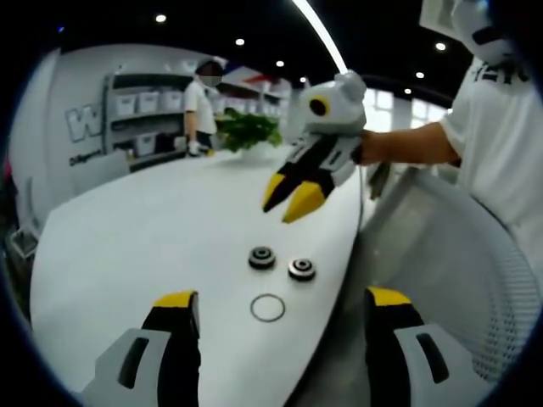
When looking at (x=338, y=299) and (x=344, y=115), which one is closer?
(x=344, y=115)

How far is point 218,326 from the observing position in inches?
6.91

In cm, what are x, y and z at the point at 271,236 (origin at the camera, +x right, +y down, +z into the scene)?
(-1.4, 5.4, 35.9)

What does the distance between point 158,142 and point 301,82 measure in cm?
441.7

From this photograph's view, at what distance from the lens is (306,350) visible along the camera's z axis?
154 mm

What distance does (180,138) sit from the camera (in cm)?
216.2

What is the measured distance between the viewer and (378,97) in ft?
12.152

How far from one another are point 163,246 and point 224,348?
23.9cm

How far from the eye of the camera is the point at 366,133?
0.792ft

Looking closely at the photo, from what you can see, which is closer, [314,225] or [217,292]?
[217,292]

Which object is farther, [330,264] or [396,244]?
[330,264]

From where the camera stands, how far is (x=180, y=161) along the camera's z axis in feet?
3.510

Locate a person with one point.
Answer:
(202, 105)

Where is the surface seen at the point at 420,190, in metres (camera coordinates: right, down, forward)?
(0.238, -0.032, 0.233)

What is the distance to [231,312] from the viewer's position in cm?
19.8

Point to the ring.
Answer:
(267,308)

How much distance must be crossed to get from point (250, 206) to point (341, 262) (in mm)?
280

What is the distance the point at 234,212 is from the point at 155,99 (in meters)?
2.117

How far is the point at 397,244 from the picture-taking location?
0.769ft
